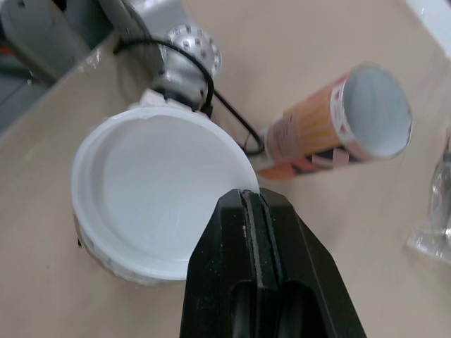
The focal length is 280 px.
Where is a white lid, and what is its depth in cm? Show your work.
Position in the image: (152, 170)
Endpoints: (100, 250), (209, 120)
Size in the image = sqrt((209 - 100)**2 + (250 - 120)**2) = 170 px
Actual size ~ 6.0 cm
Depth = focal length * actual size / size in the image = 280 * 6.0 / 170 = 9.9 cm
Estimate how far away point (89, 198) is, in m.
0.098
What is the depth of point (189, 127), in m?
0.103
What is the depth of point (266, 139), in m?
0.262
